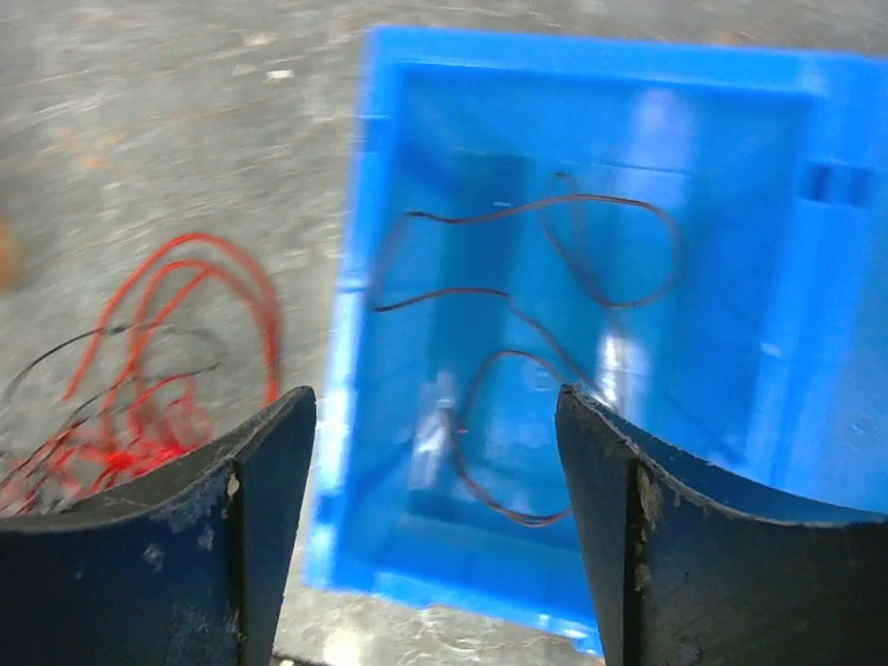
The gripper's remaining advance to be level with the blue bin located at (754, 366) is 1.9 cm.
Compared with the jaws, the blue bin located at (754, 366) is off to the right.
